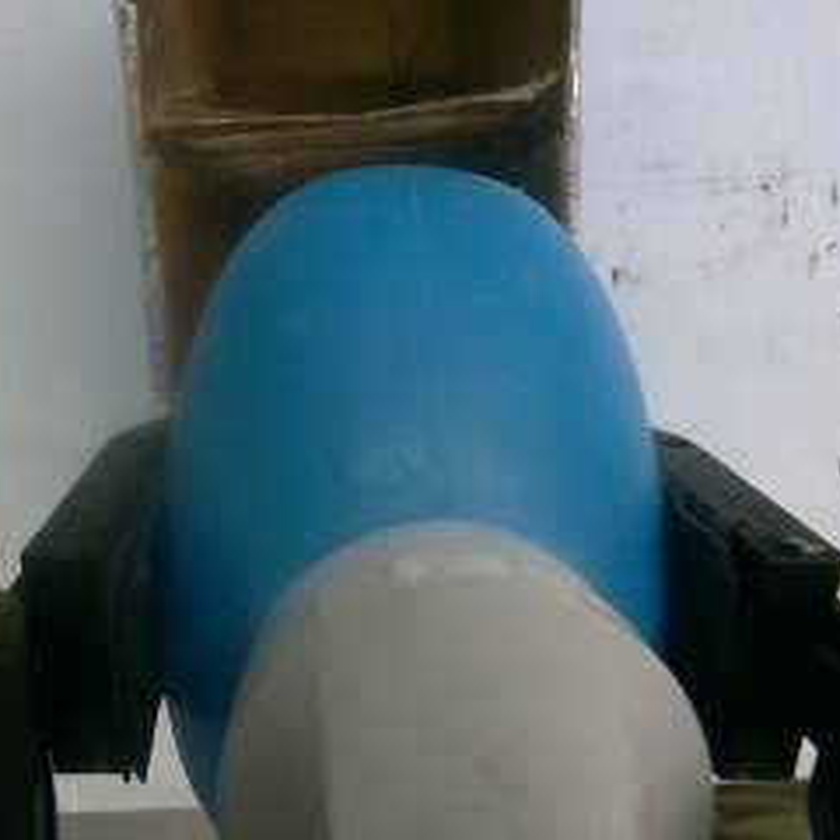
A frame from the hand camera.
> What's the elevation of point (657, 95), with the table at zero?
~0.000m
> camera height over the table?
~0.359m
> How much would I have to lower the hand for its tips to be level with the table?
~0.248m
